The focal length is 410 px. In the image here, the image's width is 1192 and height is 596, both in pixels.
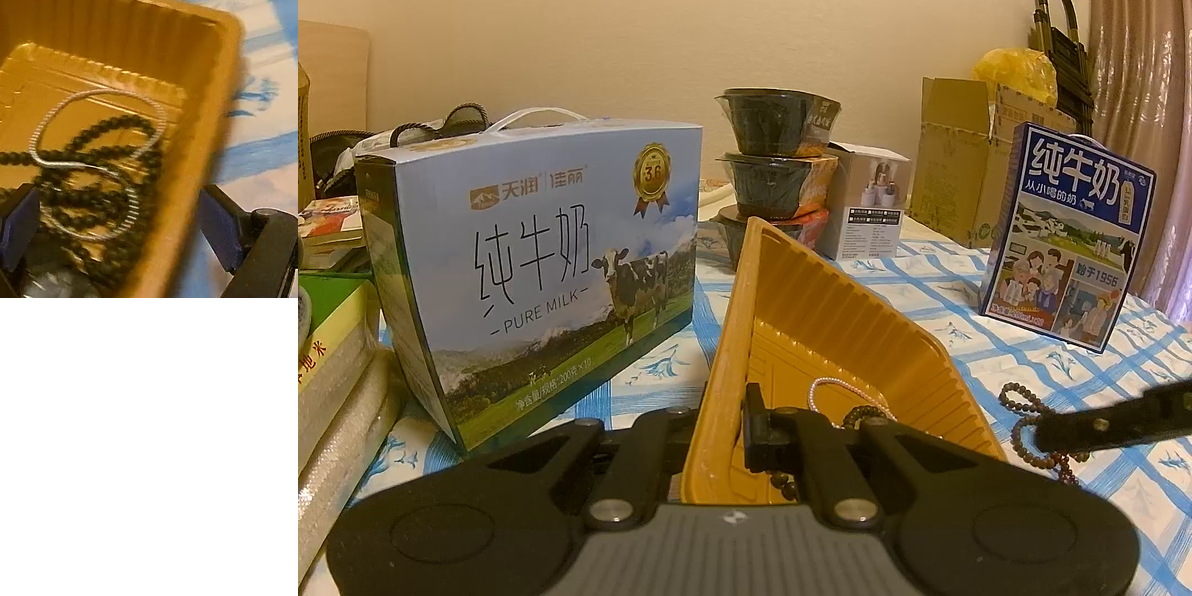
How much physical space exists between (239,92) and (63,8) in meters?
0.157

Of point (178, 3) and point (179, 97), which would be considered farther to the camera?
point (179, 97)

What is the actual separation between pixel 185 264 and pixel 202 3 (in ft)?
0.914

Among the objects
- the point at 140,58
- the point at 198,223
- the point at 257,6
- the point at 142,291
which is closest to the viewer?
the point at 142,291

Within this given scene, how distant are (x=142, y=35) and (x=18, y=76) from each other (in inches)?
4.41

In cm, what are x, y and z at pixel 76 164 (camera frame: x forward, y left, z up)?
(28.1, 4.9, -1.1)

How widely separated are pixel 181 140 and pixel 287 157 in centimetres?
6.9

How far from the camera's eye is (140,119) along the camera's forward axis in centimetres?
30.8

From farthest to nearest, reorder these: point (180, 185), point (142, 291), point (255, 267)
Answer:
1. point (180, 185)
2. point (142, 291)
3. point (255, 267)

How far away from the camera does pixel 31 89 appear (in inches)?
12.94

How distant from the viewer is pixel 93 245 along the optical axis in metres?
0.257

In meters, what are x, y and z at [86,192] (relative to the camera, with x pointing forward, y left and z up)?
(0.270, 0.041, -0.029)

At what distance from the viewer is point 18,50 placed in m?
0.348

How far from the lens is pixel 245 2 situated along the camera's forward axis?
376mm

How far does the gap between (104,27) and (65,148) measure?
0.342 feet

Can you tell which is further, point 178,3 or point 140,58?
point 140,58

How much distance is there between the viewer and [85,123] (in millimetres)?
312

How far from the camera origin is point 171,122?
0.315 metres

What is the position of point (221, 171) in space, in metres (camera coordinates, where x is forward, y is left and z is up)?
(0.267, -0.047, -0.016)

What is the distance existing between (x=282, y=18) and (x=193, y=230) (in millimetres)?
210

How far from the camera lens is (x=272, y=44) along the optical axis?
32.4 centimetres

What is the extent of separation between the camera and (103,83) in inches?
13.12

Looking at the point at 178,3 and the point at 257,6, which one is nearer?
the point at 178,3
